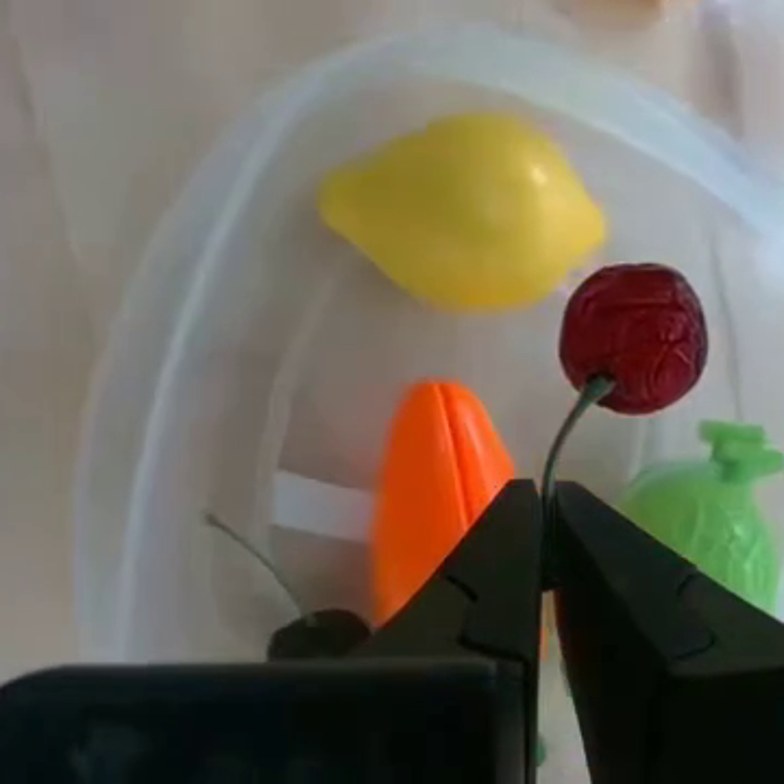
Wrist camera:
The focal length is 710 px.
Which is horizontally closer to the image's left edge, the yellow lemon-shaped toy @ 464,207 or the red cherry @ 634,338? The yellow lemon-shaped toy.
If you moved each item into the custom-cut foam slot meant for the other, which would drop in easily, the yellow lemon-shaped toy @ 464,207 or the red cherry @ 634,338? The red cherry.
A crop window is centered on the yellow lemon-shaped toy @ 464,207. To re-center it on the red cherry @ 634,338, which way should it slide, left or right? Right.
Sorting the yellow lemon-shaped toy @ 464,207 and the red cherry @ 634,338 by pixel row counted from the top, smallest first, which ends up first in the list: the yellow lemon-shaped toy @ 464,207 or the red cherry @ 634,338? The yellow lemon-shaped toy.
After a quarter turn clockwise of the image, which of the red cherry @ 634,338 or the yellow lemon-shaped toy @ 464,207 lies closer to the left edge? The red cherry.
